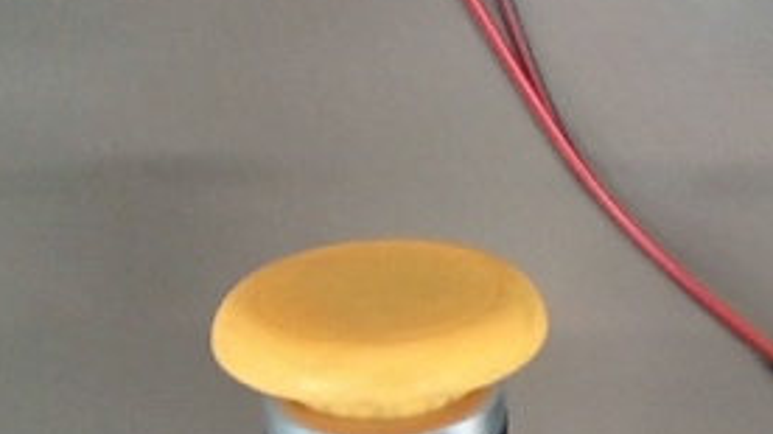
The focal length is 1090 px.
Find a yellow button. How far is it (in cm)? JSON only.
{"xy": [359, 329], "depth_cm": 12.8}
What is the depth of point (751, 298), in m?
0.234
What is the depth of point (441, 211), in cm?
22.6
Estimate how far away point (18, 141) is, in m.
0.219
